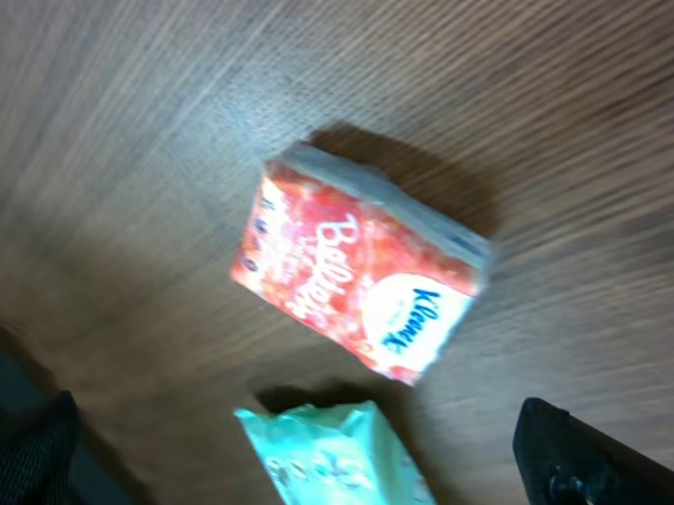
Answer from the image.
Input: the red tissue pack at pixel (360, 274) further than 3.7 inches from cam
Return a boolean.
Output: True
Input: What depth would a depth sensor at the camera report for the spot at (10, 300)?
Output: 11.4 inches
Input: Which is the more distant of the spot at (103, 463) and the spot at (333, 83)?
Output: The spot at (103, 463)
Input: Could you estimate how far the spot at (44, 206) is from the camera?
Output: 9.2 inches
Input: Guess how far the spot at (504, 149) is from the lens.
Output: 5.4 inches
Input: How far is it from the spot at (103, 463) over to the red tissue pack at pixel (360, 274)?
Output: 12.4 inches
